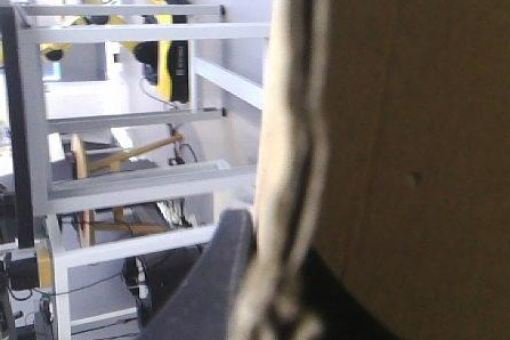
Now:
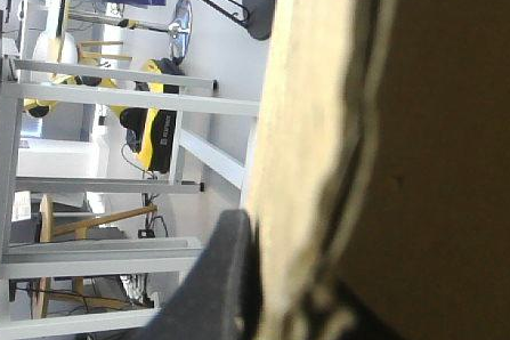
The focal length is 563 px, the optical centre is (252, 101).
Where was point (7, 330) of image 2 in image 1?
[63, 259]
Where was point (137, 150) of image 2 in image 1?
[155, 83]
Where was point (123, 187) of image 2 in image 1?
[147, 120]
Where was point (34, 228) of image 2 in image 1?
[70, 167]
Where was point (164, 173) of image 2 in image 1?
[185, 103]
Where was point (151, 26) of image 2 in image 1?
out of view
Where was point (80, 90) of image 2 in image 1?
[90, 30]
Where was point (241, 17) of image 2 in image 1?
out of view
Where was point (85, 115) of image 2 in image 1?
[99, 55]
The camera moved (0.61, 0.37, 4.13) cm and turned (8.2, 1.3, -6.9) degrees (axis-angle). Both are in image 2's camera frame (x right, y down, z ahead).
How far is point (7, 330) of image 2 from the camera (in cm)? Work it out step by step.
Same point in image 1: (63, 259)
Lens distortion: small
Corrected for the turn = (63, 259) rotated by (-8.2, -1.3, 6.9) degrees = (15, 325)
Parallax in x = 15 - 7 = 8 px, too small to triangulate
Estimated depth ~ 187.8 cm
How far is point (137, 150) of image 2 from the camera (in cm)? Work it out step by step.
Same point in image 1: (155, 83)
Lens distortion: small
Corrected for the turn = (155, 83) rotated by (-8.2, -1.3, 6.9) degrees = (139, 151)
Parallax in x = 139 - 137 = 2 px, too small to triangulate
Estimated depth ~ 350.5 cm
